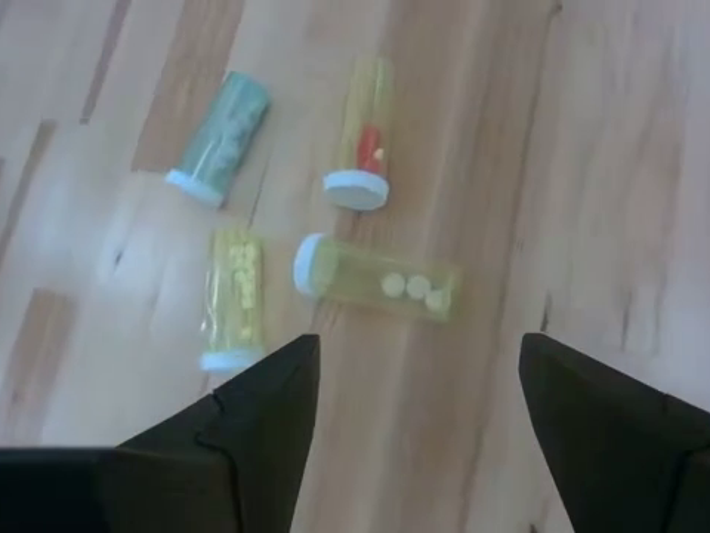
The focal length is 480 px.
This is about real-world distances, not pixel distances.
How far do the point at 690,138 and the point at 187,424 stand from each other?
19.3 cm

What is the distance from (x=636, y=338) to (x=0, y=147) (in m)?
0.379

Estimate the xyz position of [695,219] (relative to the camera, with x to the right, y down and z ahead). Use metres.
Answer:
(0.121, -0.017, 0.164)

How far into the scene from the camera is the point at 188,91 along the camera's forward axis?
270 millimetres

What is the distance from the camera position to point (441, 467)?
0.177 m

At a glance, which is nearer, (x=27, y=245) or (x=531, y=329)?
(x=531, y=329)

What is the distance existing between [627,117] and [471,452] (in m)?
0.141

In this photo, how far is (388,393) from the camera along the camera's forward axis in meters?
0.190

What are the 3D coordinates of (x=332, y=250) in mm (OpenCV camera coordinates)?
(-9, -6, 193)

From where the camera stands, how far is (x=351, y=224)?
0.701 ft

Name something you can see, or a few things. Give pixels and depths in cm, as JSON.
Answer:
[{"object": "pill bottles", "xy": [374, 277], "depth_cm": 19.9}]

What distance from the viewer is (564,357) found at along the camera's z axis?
0.089 m

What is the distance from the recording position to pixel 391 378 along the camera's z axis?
0.191m

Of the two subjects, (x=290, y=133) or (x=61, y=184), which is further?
(x=61, y=184)

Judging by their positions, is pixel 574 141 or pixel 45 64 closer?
pixel 574 141

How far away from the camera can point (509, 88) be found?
0.660 ft

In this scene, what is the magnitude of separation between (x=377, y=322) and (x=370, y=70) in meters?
0.120

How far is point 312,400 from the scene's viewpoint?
0.324 feet
